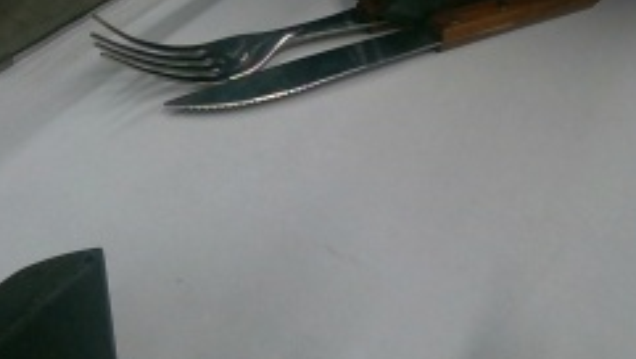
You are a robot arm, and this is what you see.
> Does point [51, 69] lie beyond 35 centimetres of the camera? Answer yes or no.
no
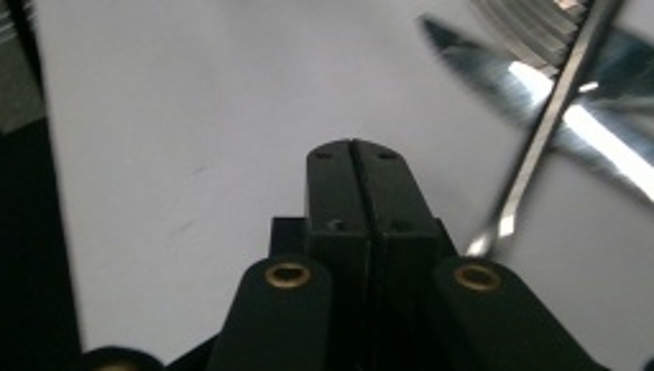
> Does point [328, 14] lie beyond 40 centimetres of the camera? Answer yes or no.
no
